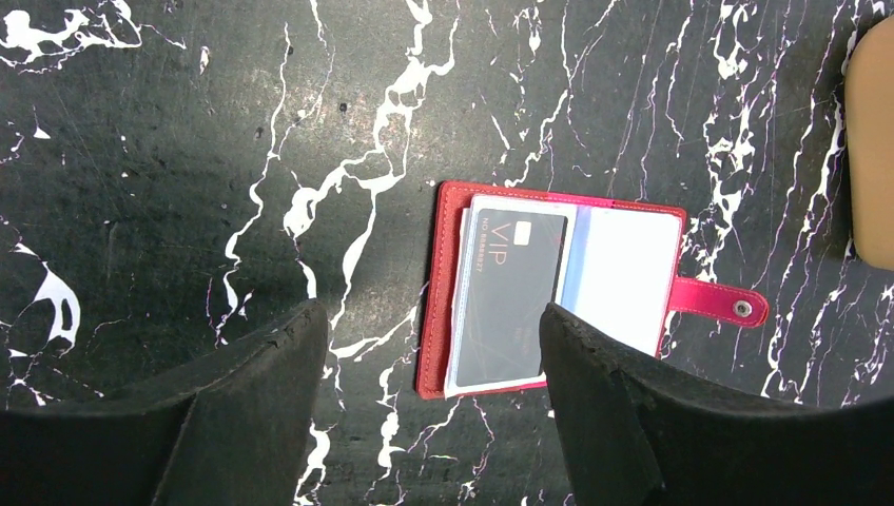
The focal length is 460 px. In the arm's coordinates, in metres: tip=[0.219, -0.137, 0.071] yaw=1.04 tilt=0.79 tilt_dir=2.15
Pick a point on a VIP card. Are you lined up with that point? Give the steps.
VIP card: at (511, 295)
Spot straight below the gripper: (379, 275)
Offset right in the image ≈ 0.062 m
Offset up in the image ≈ -0.013 m
Image right, in the arm's axes = (cos(yaw), sin(yaw)) = (cos(1.04), sin(1.04)) = (0.506, 0.862)
Image up, in the arm's axes = (-sin(yaw), cos(yaw)) = (-0.862, 0.506)
Move = offset right × image right + offset up × image up = 0.062 × (0.506, 0.862) + (-0.013) × (-0.862, 0.506) = (0.043, 0.047) m
Goal = tip + move = (0.219, -0.137) + (0.043, 0.047) = (0.262, -0.090) m
Length of the move = √(0.043² + 0.047²) = 0.064 m
Lined up (within 0.02 m)? 0.064 ≥ 0.02, so no
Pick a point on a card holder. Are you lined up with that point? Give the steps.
Card holder: at (622, 269)
Spot straight below the gripper: (379, 275)
Offset right in the image ≈ 0.134 m
Offset up in the image ≈ -0.006 m
Image right, in the arm's axes = (cos(yaw), sin(yaw)) = (cos(1.04), sin(1.04)) = (0.506, 0.862)
Image up, in the arm's axes = (-sin(yaw), cos(yaw)) = (-0.862, 0.506)
Move = offset right × image right + offset up × image up = 0.134 × (0.506, 0.862) + (-0.006) × (-0.862, 0.506) = (0.073, 0.112) m
Goal = tip + move = (0.219, -0.137) + (0.073, 0.112) = (0.292, -0.025) m
Length of the move = √(0.073² + 0.112²) = 0.134 m
Lined up (within 0.02 m)? 0.134 ≥ 0.02, so no
